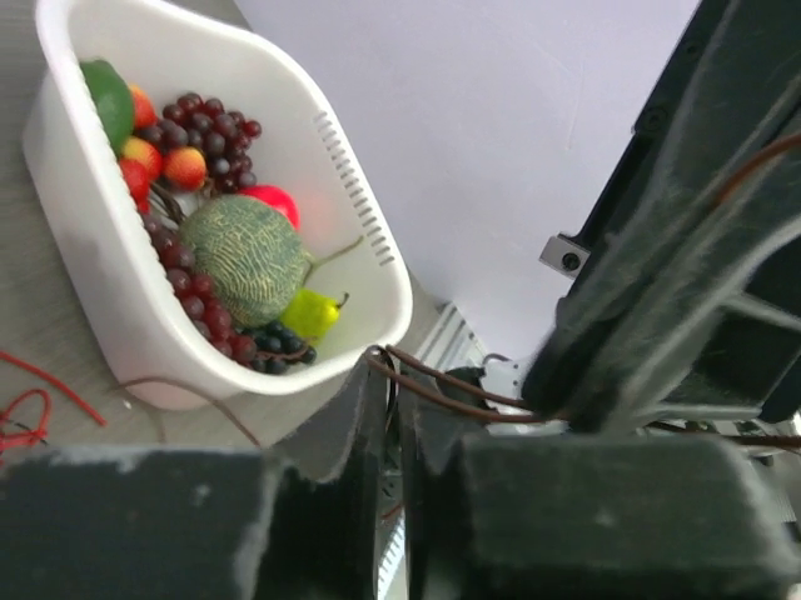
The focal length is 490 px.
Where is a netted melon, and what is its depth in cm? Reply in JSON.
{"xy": [243, 243], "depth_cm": 40.5}
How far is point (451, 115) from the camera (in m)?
0.751
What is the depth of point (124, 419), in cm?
38.8
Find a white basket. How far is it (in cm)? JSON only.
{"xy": [170, 50], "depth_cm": 44.0}
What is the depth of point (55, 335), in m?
0.373
